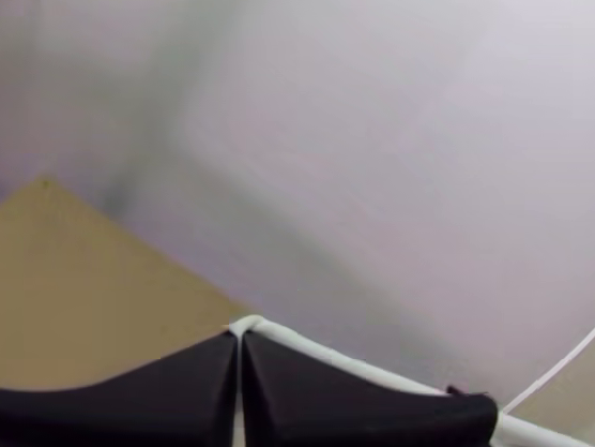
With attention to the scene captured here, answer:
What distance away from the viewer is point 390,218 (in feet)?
2.327

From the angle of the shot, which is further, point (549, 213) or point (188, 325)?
point (549, 213)

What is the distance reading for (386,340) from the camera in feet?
2.792

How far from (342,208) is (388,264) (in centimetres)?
16.5

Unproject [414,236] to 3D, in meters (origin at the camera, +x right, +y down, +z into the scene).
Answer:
(0.240, 0.024, 0.729)

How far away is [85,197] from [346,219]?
519 millimetres

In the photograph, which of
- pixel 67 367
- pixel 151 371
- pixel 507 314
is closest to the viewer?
pixel 151 371

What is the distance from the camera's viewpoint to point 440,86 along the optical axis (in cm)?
59.3

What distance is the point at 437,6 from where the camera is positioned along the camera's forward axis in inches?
20.59

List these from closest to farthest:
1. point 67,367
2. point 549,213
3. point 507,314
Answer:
point 67,367, point 549,213, point 507,314

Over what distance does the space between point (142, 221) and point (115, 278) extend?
0.684ft

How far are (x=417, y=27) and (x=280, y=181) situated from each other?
0.375 meters

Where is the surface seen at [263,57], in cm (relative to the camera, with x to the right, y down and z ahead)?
(-4.7, -27.3, 56.3)

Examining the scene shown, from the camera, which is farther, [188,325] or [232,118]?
[232,118]

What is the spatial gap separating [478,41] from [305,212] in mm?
467

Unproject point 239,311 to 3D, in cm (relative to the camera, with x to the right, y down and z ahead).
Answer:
(-10.4, 16.0, 65.2)

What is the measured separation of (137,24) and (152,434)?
643 millimetres

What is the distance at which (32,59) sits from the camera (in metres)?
0.503

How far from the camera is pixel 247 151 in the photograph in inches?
25.18

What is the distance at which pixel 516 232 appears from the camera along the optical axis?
730mm

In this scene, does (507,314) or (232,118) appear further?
(507,314)

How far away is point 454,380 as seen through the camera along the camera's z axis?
0.939 metres

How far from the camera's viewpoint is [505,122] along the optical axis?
0.619 m
